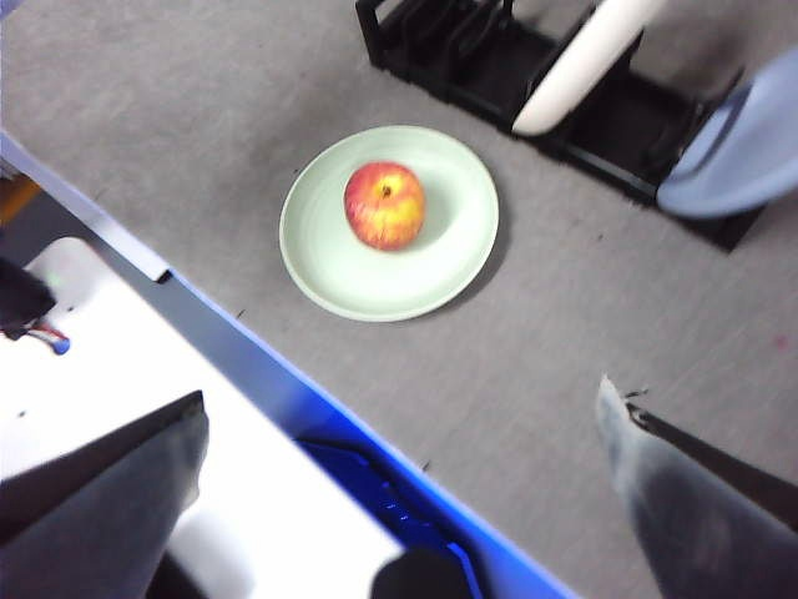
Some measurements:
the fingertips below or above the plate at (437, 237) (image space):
below
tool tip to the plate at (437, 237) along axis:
38.2 centimetres
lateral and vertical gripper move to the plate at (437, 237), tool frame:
right by 2.7 centimetres, down by 6.2 centimetres
